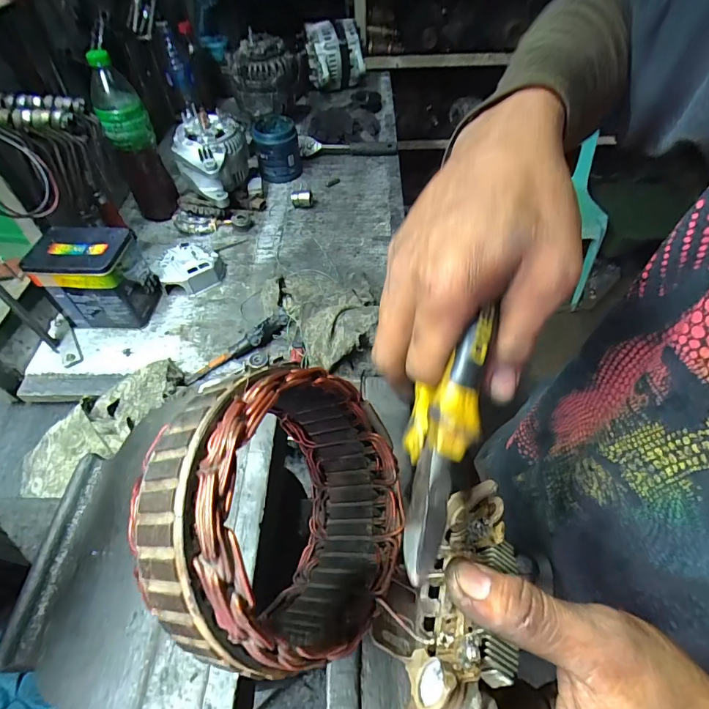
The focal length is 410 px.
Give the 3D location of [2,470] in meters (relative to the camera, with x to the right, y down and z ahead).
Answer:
(-0.480, 0.158, 0.559)

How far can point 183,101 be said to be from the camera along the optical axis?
38.21 inches

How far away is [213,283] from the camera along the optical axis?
2.314 feet

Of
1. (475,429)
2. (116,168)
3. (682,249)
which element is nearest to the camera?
(475,429)

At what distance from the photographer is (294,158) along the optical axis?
915mm

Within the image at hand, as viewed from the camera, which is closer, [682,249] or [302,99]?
[682,249]

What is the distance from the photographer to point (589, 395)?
0.336 meters

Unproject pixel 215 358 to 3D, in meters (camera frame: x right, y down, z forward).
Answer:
(-0.206, 0.006, 0.609)

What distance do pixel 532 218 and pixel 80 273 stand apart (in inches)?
23.54

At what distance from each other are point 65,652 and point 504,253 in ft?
1.017

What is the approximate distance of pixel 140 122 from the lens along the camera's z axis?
67.8 centimetres

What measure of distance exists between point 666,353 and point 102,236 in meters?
0.679

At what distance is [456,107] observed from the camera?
1.842 metres

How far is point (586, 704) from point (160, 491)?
0.566ft

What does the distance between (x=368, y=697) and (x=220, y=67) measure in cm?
121.0

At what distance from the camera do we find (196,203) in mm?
792

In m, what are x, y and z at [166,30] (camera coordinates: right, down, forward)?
(-0.388, -0.670, 0.847)

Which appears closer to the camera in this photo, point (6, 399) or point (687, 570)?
point (687, 570)

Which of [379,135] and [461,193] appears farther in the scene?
[379,135]

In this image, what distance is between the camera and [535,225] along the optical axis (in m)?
0.170

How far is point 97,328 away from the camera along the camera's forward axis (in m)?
0.651

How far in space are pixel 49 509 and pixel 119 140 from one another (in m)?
0.609

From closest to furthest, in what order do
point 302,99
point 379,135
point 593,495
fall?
1. point 593,495
2. point 379,135
3. point 302,99
